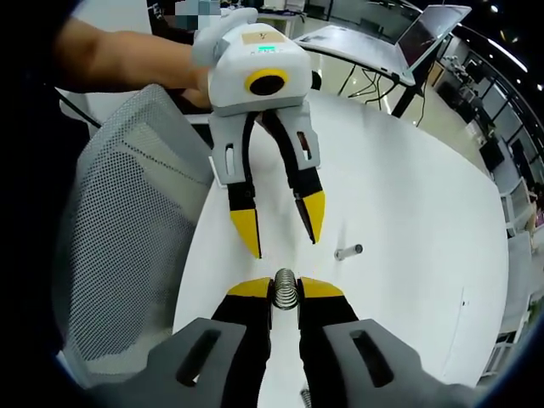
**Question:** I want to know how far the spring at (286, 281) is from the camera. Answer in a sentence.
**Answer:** The camera is separated from the spring at (286, 281) by 11.4 centimeters.

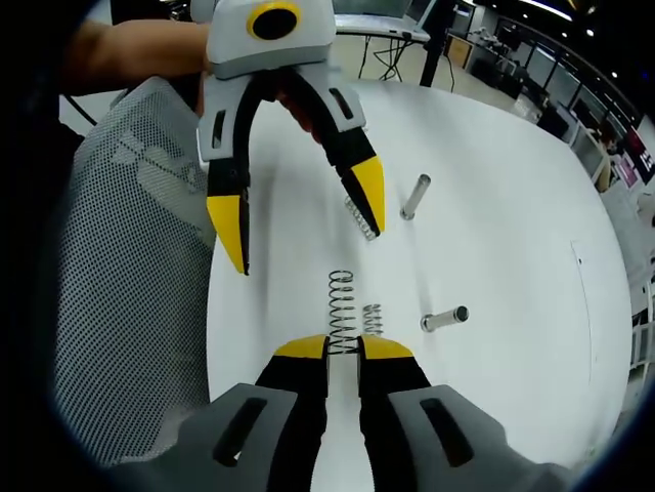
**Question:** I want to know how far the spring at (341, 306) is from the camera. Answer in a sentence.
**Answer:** The camera is separated from the spring at (341, 306) by 18.1 centimeters.

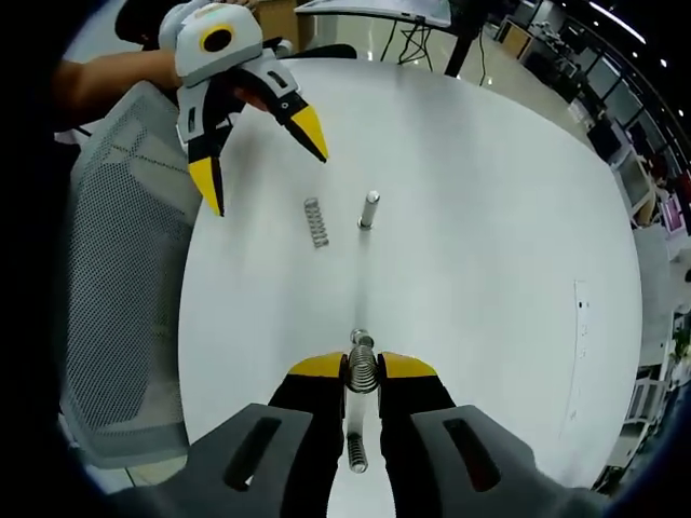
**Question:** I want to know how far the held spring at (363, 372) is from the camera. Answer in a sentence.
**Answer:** The camera is separated from the held spring at (363, 372) by 10.7 centimeters.

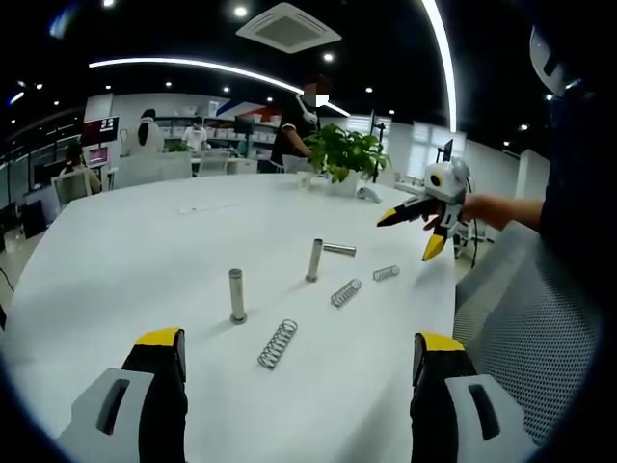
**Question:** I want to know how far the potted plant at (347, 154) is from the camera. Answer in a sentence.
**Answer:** The camera is separated from the potted plant at (347, 154) by 78.6 centimeters.

